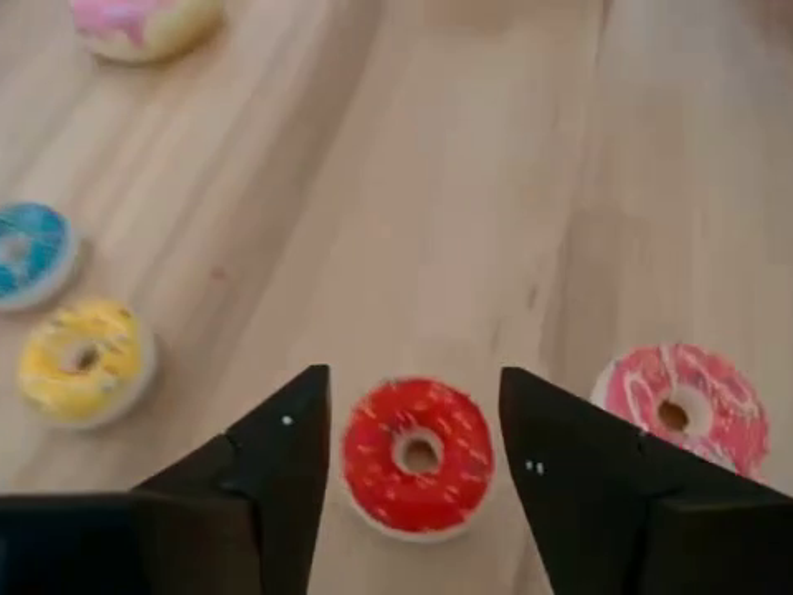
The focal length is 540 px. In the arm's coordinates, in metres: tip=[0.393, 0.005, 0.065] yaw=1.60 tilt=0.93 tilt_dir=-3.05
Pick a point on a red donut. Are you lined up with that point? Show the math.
Red donut: at (417, 455)
Where the gripper would land if it went straight down: (421, 467)
Offset right in the image ≈ -0.001 m
Offset up in the image ≈ 0.005 m
Image right, in the arm's axes = (cos(yaw), sin(yaw)) = (cos(1.60), sin(1.60)) = (-0.029, 1.000)
Image up, in the arm's axes = (-sin(yaw), cos(yaw)) = (-1.000, -0.029)
Move = offset right · image right + offset up · image up = -0.001 · (-0.029, 1.000) + 0.005 · (-1.000, -0.029) = (-0.005, -0.001) m
Goal = tip + move = (0.393, 0.005) + (-0.005, -0.001) = (0.388, 0.004) m
Length of the move = √((-0.005)² + (-0.001)²) = 0.005 m
Lined up (within 0.02 m)? 0.005 < 0.02, so yes
